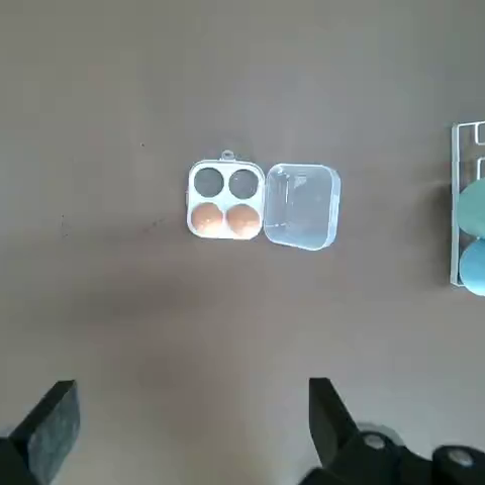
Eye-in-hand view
the egg at pixel 243,217 relative to gripper ... right: 3.9 centimetres / up: 4.8 centimetres / forward: 36.2 centimetres
